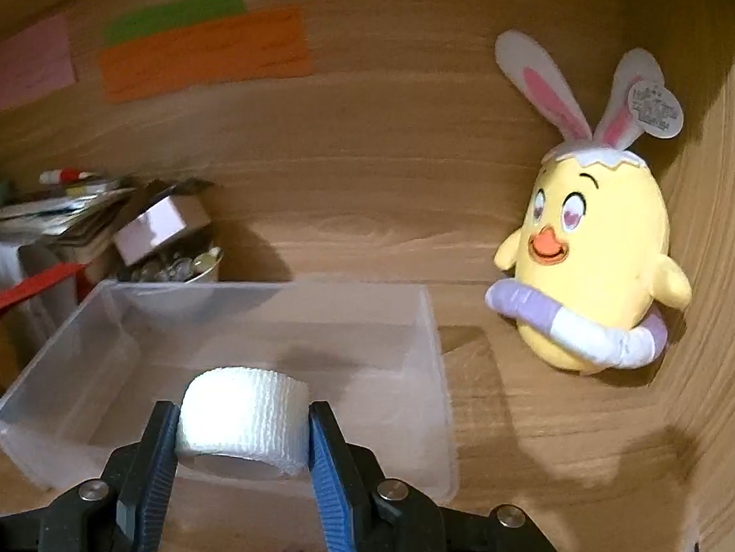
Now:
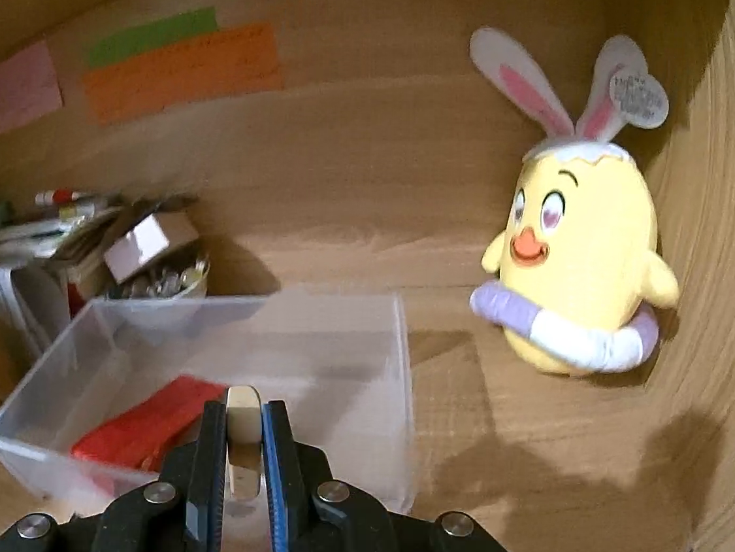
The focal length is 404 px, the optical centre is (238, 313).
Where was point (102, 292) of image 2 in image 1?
[110, 274]
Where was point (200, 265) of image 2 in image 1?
[214, 250]
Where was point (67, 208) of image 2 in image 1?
[75, 187]
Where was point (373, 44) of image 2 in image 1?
[400, 38]
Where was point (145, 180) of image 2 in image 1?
[158, 163]
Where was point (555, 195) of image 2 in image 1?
[575, 196]
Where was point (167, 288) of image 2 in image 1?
[179, 273]
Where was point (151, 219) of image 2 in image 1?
[167, 201]
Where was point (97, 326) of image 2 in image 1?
[104, 310]
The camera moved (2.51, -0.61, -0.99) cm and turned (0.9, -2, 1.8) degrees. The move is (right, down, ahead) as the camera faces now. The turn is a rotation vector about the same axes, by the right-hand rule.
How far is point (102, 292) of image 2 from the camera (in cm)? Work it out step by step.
In image 1: (110, 274)
Lens distortion: small
With the camera's turn undone = (110, 274) rotated by (-0.9, 2, -1.8) degrees = (124, 285)
Shift in x = 124 − 102 = 22 px
Pixels from centre = 124 − 238 = -114 px
Depth = (focal length × move right − pixels from centre × move ahead) / shift = (404 × 2.51 − (-114) × (-0.99)) / 22 = (1014.04 − 112.86) / 22 = 901.18 / 22 = 41.0 cm
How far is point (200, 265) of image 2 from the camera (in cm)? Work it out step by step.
In image 1: (214, 250)
Lens distortion: small
With the camera's turn undone = (214, 250) rotated by (-0.9, 2, -1.8) degrees = (226, 257)
Shift in x = 226 − 200 = 26 px
Pixels from centre = 226 − 238 = -12 px
Depth = (focal length × move right − pixels from centre × move ahead) / shift = (404 × 2.51 − (-12) × (-0.99)) / 26 = (1014.04 − 11.88) / 26 = 1002.16 / 26 = 38.5 cm
